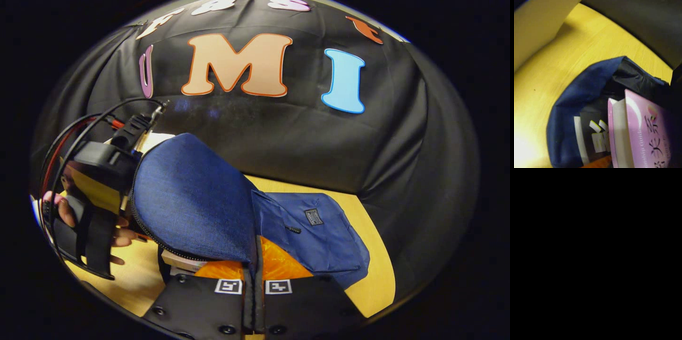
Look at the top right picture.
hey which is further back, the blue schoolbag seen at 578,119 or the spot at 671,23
The spot at 671,23.

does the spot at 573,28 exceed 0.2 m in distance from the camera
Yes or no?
Yes.

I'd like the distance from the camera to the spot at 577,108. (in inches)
7.2 in.

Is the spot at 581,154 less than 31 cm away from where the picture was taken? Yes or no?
Yes.

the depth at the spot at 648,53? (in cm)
39.0 cm.

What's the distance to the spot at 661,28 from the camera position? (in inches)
12.1 in.

